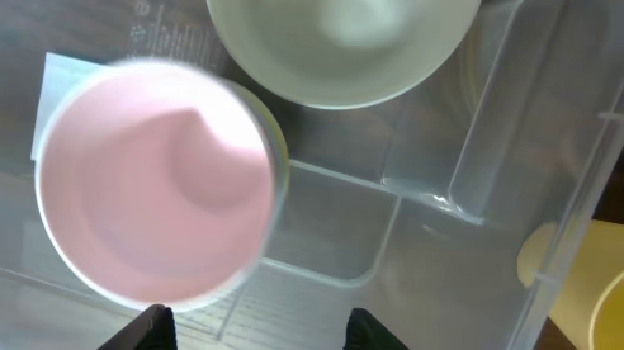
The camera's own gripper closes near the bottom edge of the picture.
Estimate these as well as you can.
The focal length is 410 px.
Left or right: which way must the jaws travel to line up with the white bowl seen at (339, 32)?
right
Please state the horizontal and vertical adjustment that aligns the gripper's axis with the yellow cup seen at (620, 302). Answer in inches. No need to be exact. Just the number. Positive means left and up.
[-8, -3]
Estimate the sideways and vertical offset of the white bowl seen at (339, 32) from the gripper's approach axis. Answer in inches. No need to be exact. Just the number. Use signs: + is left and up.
[-2, 2]
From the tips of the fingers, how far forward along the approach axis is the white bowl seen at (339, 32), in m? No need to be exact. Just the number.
0.16
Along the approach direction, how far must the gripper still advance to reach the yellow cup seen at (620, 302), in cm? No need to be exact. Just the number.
11
